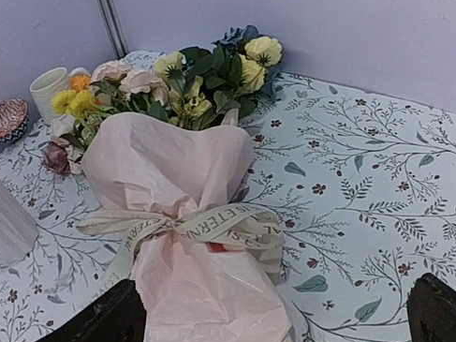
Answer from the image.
Prompt: Calculate the tool-frame translation, excluding approach, that aligns the gripper with the pink wrapping paper at pixel (213, 305). I need it in millimeters.
Response: 52 to the left, 151 down

Prompt: How far are the pincers' tips from the cream ribbon at pixel (238, 226) in millimeters? Leave out the unit.
Response: 182

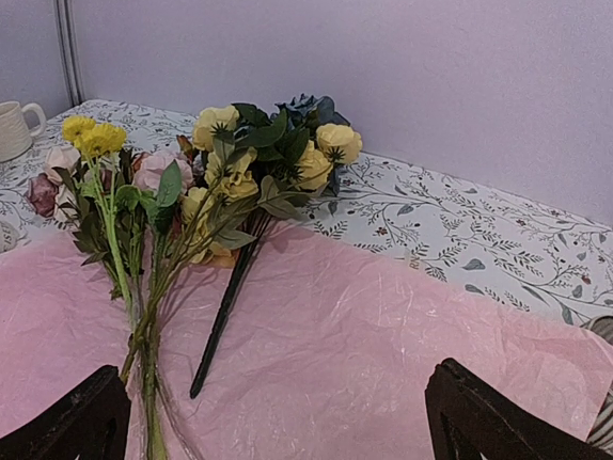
Prompt: How far are the pincers' tips from the dark stem at pixel (255, 225) in millimeters? Leave out the unit.
Response: 290

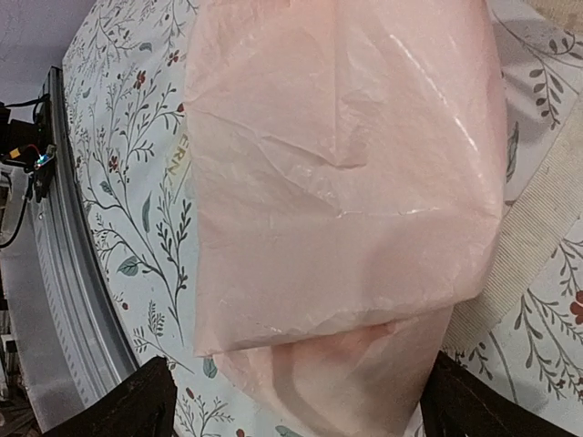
Prompt: How far are the pincers' tips from the pink wrapping paper at pixel (347, 118) in millimeters? Leave out the unit.
Response: 83

